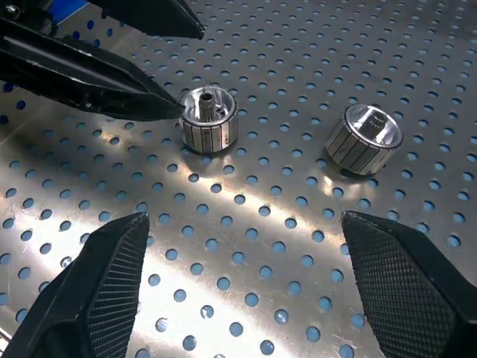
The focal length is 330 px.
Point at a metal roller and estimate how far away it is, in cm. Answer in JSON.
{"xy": [365, 137], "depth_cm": 17.3}
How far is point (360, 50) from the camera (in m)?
0.26
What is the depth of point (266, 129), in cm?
21.4
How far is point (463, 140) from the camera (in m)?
0.21
